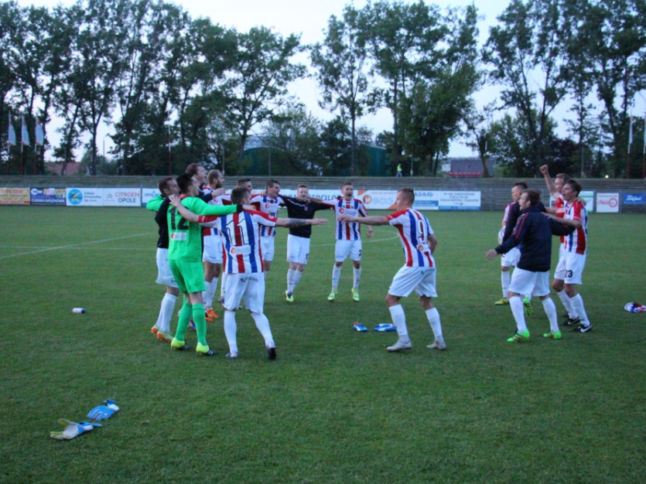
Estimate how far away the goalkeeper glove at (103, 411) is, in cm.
489.8
